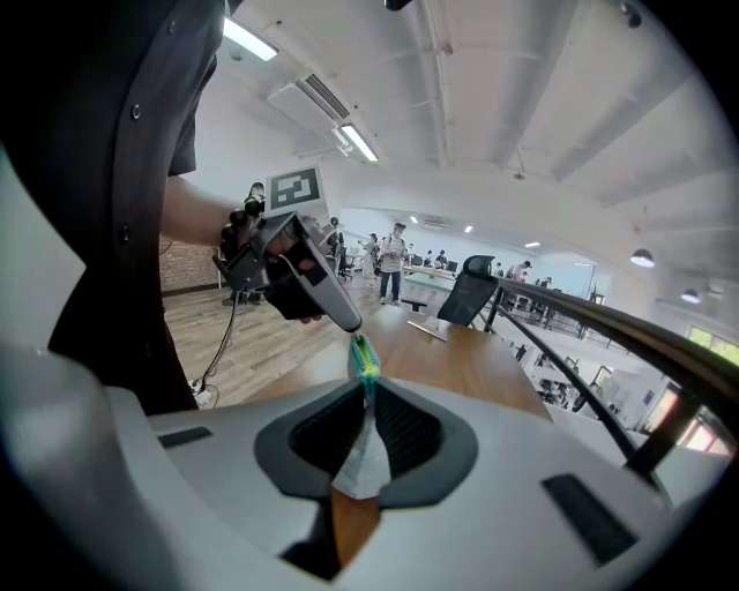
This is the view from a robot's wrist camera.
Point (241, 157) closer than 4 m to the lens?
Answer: yes
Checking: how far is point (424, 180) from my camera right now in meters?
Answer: ~3.72 m
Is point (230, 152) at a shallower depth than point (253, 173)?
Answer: yes
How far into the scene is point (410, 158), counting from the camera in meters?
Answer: ~3.56 m
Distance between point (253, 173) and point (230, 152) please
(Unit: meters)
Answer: ~0.56 m
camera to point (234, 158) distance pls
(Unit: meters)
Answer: ~2.04 m
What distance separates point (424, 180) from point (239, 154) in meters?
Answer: ~3.92 m
